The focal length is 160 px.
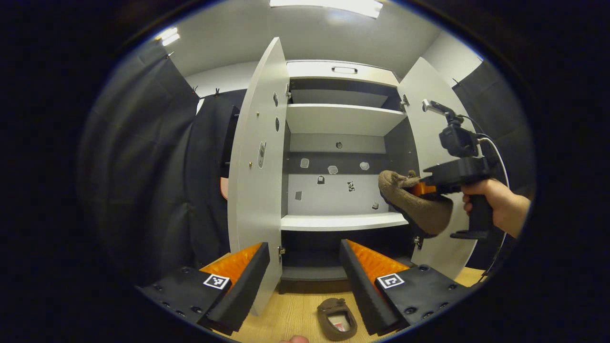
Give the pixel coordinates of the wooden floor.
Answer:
[295,314]

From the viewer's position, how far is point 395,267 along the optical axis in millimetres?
80

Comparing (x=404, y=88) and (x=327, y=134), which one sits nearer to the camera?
(x=404, y=88)

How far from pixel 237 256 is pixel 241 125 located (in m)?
0.19

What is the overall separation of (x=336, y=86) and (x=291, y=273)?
901 millimetres

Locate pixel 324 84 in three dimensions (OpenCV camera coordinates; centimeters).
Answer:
(9.7, -46.3, 58.7)

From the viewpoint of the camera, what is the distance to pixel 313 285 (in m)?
0.40

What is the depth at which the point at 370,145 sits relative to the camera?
2.474 feet

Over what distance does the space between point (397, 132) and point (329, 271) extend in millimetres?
729

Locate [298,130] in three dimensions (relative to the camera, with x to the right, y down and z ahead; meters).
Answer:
(-0.028, -0.247, 0.742)

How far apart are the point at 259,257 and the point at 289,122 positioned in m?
0.66

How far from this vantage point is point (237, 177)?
186 mm

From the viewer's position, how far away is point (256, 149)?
25.2cm

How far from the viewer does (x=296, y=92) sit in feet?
2.15

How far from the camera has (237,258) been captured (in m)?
0.11

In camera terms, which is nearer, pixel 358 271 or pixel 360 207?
pixel 358 271

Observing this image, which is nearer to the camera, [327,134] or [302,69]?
[302,69]

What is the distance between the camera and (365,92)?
0.61m
